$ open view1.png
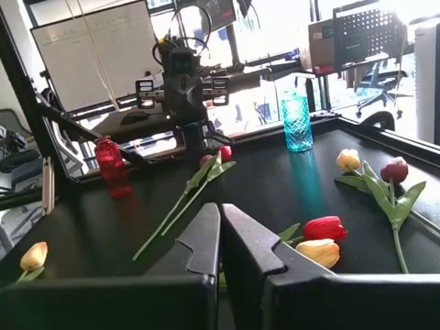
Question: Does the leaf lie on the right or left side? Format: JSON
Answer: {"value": "right"}

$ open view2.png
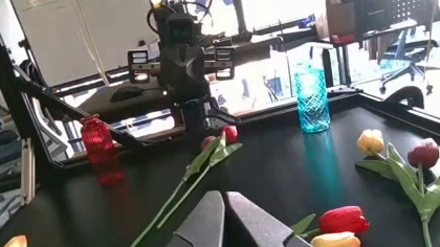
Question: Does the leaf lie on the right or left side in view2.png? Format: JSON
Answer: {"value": "right"}

